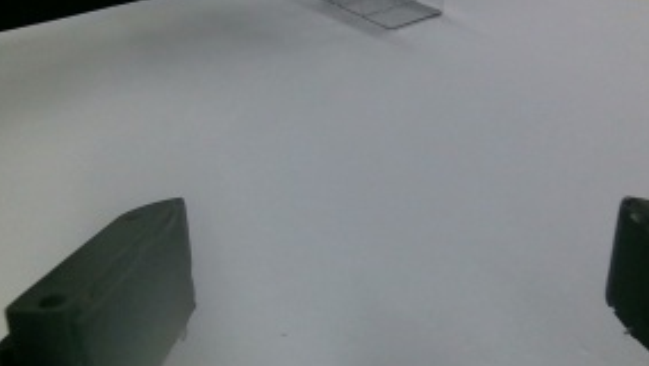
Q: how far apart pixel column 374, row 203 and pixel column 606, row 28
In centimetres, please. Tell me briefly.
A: Straight line: 26.0 cm.
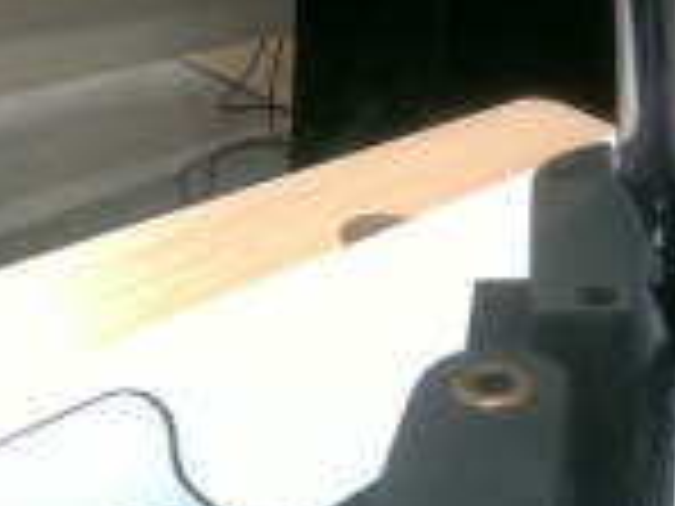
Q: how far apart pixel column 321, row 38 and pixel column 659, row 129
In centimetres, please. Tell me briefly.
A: Straight line: 146.7 cm.
